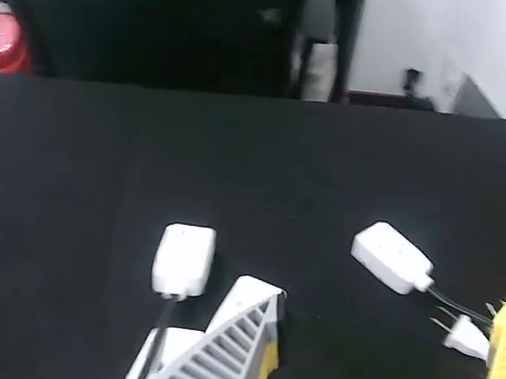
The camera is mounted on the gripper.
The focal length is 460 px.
| required jaw opening for the white plug at (182, 260) (m) | 0.033 |
